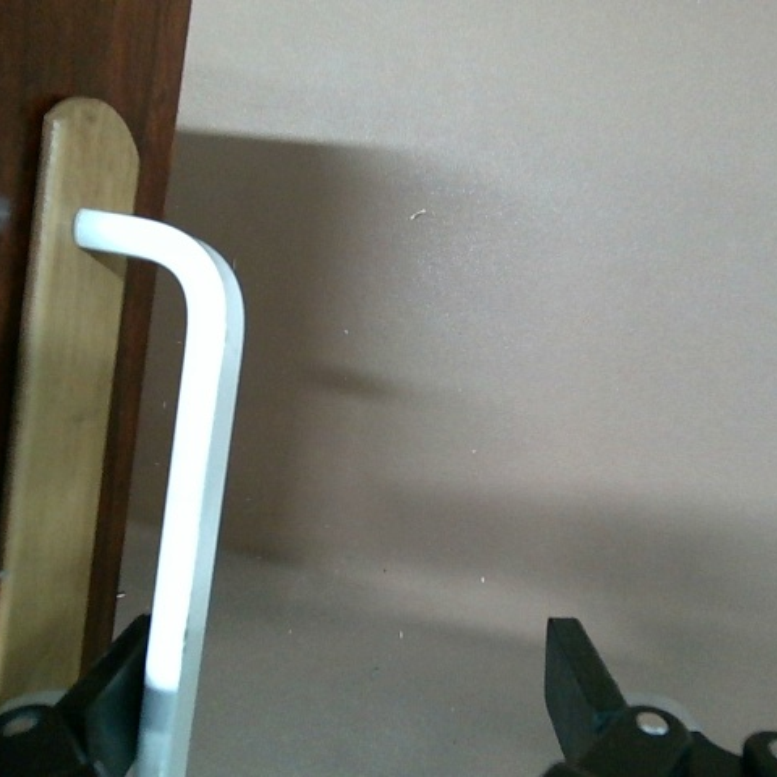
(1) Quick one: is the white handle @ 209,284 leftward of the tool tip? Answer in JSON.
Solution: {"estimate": true}
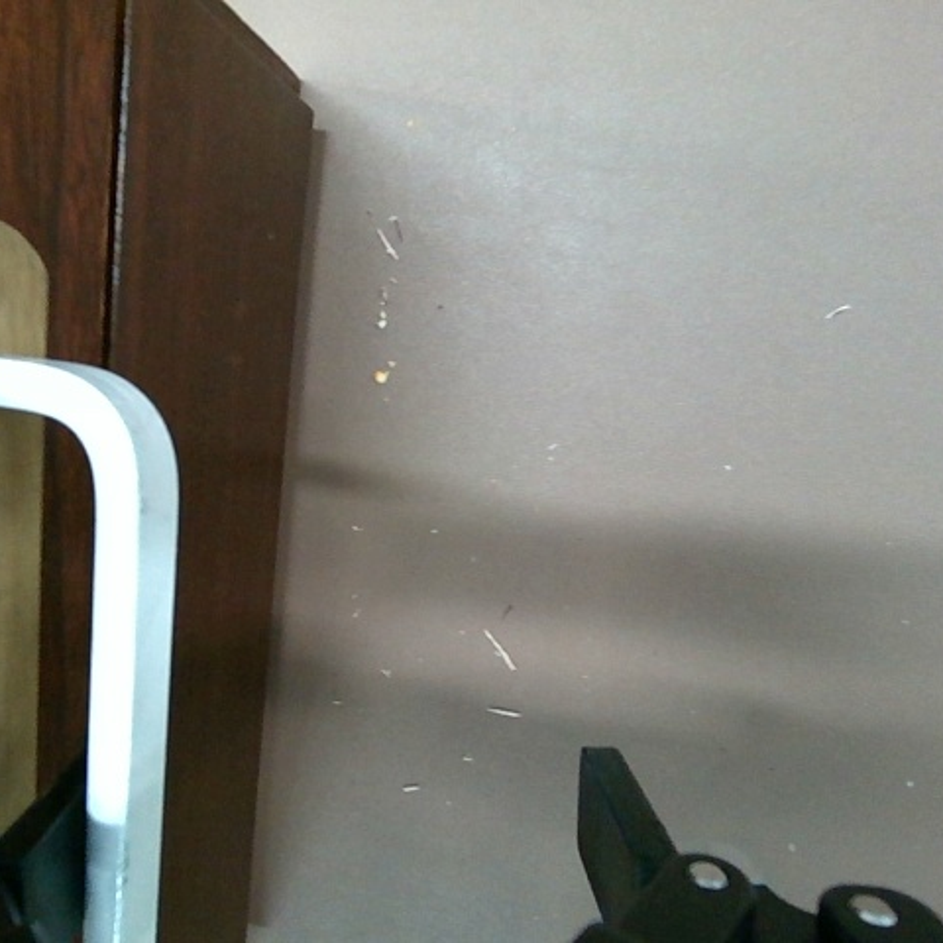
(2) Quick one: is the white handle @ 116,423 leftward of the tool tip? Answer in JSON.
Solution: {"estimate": true}
